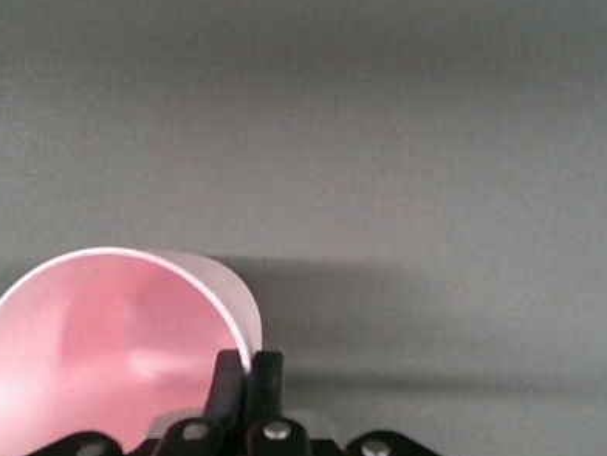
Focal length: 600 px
pink cup pixel	[85, 352]
measured distance point [293, 92] to point [604, 396]	17 cm
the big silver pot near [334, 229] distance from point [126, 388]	No big silver pot in view
